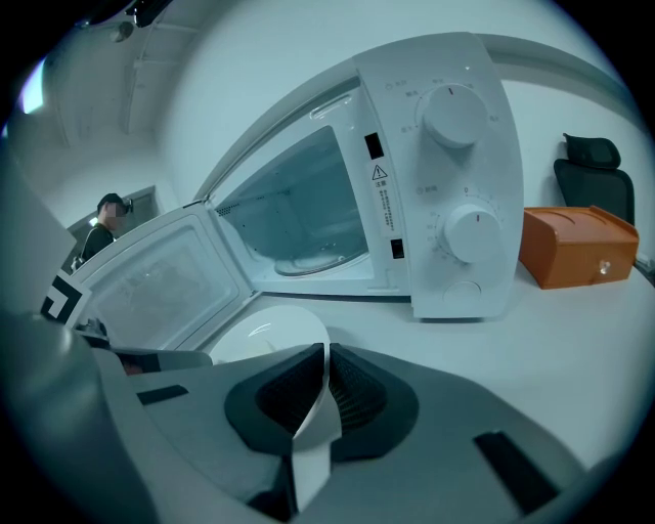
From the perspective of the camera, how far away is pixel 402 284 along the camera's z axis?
0.173 m

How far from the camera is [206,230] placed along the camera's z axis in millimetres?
259

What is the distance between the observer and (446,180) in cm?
8.0

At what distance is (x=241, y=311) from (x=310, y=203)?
1.189ft

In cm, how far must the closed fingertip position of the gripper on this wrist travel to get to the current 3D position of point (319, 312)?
13.5

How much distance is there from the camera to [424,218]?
0.101 meters

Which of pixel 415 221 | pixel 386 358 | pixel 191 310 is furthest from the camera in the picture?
pixel 191 310

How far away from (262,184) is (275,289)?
235mm

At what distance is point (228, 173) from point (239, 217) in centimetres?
13.9

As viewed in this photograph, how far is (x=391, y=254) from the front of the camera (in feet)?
0.529

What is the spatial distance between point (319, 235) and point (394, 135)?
1.321ft

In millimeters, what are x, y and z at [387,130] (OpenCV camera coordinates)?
(40, -92, 81)

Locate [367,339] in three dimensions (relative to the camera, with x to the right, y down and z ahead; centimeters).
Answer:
(4.7, 8.7, 17.0)

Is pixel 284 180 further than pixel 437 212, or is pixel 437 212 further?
pixel 284 180

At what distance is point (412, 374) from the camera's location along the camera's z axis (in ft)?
0.204

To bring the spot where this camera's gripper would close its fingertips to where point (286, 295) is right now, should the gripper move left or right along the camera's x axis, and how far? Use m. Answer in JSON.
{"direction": "left", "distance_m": 0.083}

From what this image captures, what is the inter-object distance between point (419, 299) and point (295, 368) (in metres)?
0.127

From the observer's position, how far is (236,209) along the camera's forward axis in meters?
0.310

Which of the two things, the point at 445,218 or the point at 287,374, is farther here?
the point at 445,218

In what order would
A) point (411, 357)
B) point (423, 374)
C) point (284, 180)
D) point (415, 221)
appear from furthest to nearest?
1. point (284, 180)
2. point (411, 357)
3. point (415, 221)
4. point (423, 374)

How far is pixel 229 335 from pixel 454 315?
0.248 m

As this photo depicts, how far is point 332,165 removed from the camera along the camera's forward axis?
13.76 inches

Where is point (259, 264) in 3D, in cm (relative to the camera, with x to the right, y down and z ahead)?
(-16.6, -0.3, 35.7)

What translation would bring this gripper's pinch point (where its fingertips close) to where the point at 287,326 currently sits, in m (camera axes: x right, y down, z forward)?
(-0.037, 0.012, 0.049)

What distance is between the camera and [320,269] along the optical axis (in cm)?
25.8

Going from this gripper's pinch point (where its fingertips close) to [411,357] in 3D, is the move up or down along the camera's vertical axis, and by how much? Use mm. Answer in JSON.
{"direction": "down", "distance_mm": 38}

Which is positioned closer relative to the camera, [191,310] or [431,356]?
[431,356]
